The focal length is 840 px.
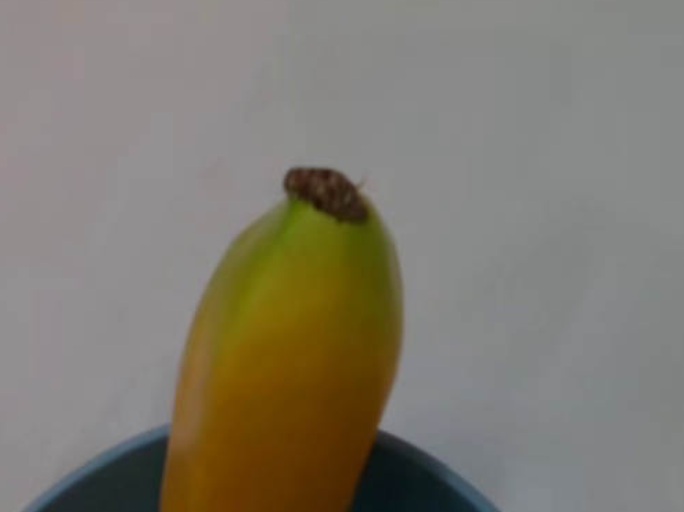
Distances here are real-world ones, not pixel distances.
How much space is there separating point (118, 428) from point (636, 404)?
0.16 m

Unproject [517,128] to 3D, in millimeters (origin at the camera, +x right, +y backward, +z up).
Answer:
(64, -309, 47)

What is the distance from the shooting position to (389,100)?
326 millimetres

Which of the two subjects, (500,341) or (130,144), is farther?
(130,144)

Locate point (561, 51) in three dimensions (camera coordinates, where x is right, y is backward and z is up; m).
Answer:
(0.084, -0.322, 0.078)

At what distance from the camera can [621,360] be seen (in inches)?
10.19

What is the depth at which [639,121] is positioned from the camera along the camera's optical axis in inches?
11.82

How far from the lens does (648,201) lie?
0.28m

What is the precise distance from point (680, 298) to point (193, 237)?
0.17 meters

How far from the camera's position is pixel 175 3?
375 mm

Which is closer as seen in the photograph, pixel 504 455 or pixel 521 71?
pixel 504 455

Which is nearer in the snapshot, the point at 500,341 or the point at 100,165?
the point at 500,341

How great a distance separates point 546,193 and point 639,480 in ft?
0.34

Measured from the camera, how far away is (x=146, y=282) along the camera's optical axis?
0.999ft

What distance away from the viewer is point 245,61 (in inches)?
13.79

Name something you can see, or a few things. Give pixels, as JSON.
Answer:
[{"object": "banana", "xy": [288, 392]}]

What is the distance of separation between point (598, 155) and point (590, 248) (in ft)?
0.12

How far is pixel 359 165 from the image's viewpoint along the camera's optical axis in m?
0.31
